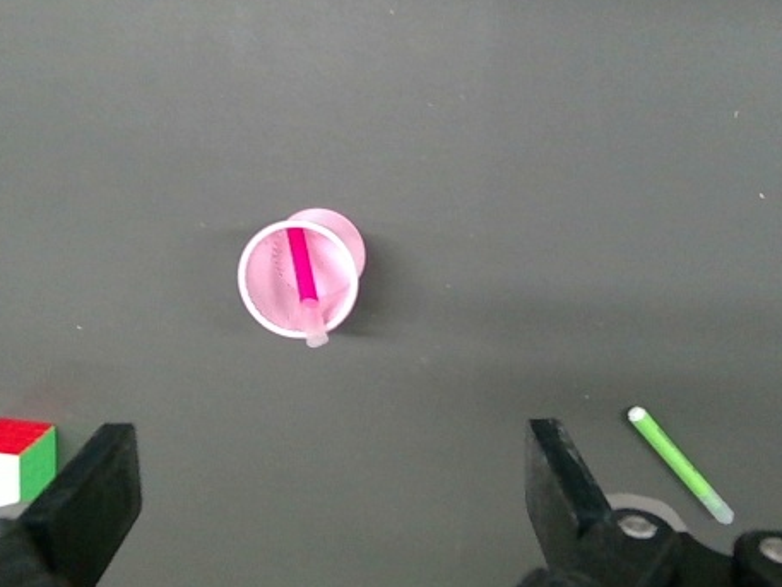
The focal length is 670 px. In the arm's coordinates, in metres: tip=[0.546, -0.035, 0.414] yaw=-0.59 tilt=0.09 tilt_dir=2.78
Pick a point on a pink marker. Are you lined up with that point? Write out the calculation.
Pink marker: pixel (308, 293)
Spot straight below the gripper: (409, 232)
Gap right in the picture ≈ -0.076 m
Gap up in the picture ≈ -0.036 m
Picture right, in the arm's axes = (cos(yaw), sin(yaw)) = (cos(-0.59), sin(-0.59)) = (0.831, -0.556)
Picture up, in the arm's axes = (-sin(yaw), cos(yaw)) = (0.556, 0.831)
Move = gap right × picture right + gap up × picture up = -0.076 × (0.831, -0.556) + (-0.036) × (0.556, 0.831) = (-0.083, 0.012) m
Goal = tip + move = (0.546, -0.035) + (-0.083, 0.012) = (0.463, -0.023) m
Distance to move = √((-0.083)² + 0.012²) = 0.084 m
Lined up (within 0.02 m)? 0.084 ≥ 0.02, so no
